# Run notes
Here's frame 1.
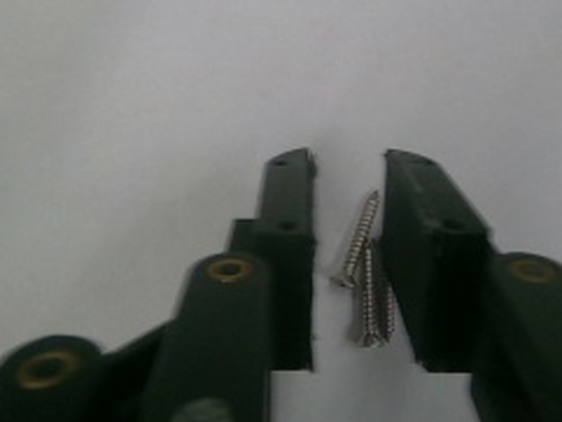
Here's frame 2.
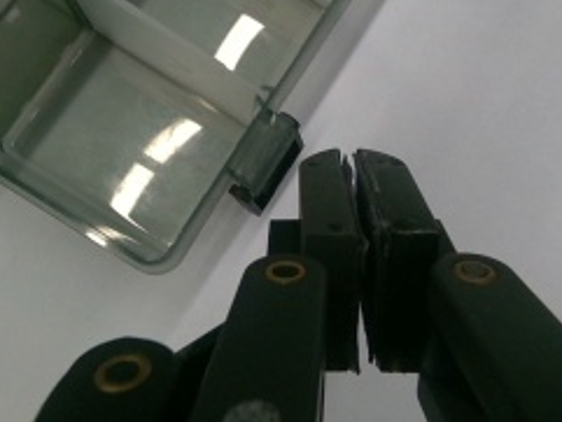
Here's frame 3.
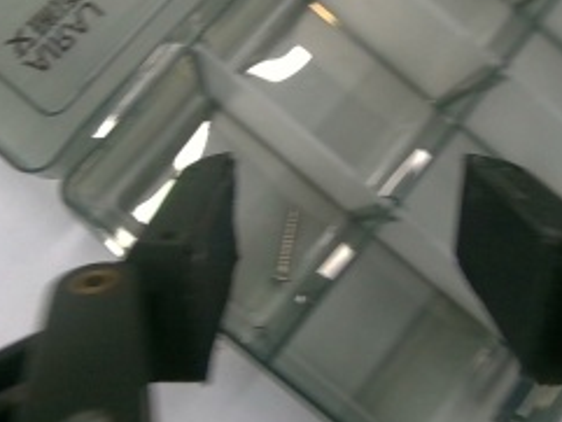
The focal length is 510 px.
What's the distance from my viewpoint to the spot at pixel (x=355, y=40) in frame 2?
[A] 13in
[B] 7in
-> B
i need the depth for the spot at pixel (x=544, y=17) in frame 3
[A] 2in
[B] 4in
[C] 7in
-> C
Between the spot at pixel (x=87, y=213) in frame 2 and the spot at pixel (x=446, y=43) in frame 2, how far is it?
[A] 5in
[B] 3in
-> A
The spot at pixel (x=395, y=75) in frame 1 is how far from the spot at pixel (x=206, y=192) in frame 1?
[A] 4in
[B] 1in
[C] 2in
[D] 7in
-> C
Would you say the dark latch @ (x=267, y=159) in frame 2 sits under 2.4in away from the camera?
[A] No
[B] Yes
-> A
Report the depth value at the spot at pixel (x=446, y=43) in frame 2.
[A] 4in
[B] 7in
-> B
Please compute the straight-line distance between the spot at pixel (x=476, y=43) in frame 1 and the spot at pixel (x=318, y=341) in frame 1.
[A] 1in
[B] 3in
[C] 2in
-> B
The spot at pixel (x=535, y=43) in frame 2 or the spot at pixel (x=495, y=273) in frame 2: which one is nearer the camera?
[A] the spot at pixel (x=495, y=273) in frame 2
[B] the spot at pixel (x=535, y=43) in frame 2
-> A
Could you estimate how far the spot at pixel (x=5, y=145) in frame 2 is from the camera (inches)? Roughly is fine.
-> 6in
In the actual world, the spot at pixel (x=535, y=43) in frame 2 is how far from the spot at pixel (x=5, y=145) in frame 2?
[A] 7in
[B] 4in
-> A
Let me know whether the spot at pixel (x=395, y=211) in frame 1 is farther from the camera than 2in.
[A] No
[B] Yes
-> B
